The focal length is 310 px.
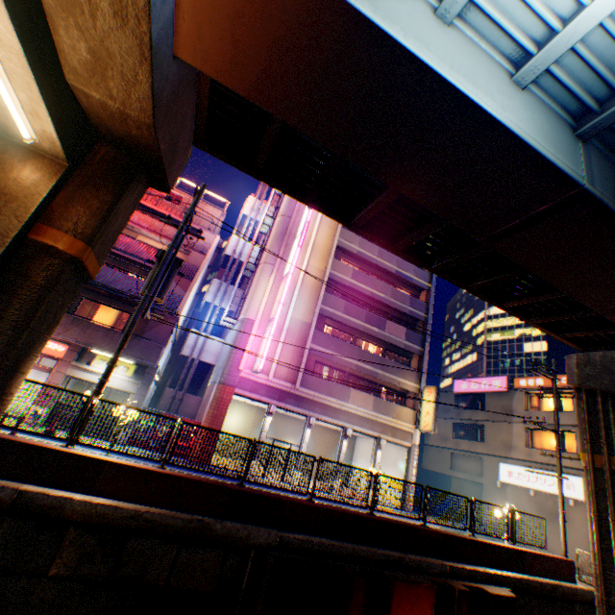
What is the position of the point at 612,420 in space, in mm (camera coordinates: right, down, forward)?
(12309, 4555, 12406)

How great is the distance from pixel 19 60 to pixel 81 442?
7976 mm

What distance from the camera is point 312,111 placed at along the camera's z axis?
5.46 m

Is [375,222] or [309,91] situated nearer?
[309,91]

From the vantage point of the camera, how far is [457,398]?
34.0 m

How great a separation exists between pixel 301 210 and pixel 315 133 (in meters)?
19.7

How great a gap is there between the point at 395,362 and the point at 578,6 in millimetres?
21985

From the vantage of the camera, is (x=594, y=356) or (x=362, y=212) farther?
(x=594, y=356)

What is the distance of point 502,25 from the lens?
4930 millimetres

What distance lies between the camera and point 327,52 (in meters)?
4.58

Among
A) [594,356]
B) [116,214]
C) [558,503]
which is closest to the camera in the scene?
[116,214]

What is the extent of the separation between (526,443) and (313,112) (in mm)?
31227

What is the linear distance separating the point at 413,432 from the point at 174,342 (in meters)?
20.1

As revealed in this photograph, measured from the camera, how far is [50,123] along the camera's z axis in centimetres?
530

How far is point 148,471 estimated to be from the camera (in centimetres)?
774

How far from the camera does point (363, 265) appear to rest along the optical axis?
2766 centimetres

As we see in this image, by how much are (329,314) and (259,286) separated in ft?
18.3

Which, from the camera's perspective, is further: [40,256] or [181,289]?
[181,289]

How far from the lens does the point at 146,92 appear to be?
16.4 feet

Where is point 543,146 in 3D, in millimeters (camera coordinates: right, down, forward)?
(3989, -2721, 5199)

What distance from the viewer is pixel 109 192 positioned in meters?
6.74

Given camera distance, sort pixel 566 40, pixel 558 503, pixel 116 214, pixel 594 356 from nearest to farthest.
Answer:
1. pixel 566 40
2. pixel 116 214
3. pixel 594 356
4. pixel 558 503

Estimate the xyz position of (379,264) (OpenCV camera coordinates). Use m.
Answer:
(6.19, -3.70, 26.59)
